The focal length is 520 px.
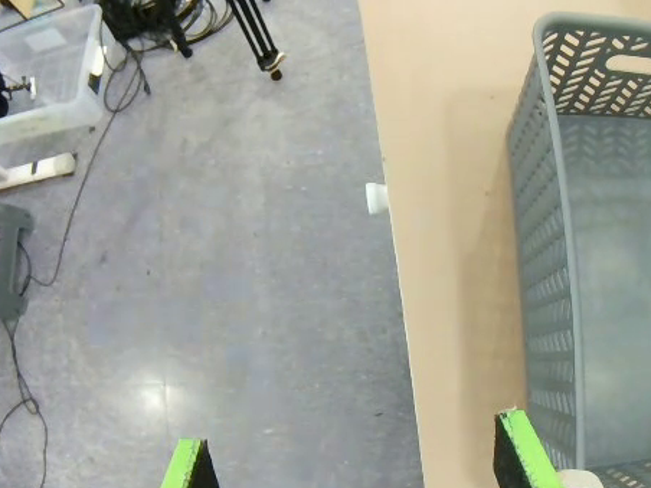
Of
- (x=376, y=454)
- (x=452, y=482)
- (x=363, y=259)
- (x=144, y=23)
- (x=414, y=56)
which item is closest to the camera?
(x=452, y=482)

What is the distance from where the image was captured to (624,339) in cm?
34.4

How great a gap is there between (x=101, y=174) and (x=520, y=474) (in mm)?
1508

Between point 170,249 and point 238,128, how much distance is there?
37.2cm

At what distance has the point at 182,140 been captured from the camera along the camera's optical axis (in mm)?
1404

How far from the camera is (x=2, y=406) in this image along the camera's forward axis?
1.30 metres

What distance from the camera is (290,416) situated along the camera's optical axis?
1.21 m

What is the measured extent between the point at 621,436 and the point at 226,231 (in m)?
1.12

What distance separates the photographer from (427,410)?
0.35m

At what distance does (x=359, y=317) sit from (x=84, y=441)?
0.83m

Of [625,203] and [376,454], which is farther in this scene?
[376,454]

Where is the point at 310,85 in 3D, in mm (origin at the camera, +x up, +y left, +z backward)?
(436, 45, -1394)

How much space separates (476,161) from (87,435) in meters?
1.29

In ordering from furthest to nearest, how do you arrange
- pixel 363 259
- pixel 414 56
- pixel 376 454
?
pixel 363 259
pixel 376 454
pixel 414 56

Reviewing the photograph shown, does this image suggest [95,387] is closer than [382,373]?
No

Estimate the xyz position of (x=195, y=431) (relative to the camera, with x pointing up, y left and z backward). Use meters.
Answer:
(-0.464, 0.333, -1.225)

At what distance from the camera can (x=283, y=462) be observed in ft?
3.88

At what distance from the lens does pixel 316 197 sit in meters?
1.32

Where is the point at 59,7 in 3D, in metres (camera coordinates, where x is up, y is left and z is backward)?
(0.770, 0.864, -1.416)

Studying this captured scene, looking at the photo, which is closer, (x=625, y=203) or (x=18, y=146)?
(x=625, y=203)

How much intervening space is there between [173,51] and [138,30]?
15.4cm

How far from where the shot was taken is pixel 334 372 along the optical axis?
1.22 meters

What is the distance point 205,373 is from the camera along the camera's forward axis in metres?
1.25
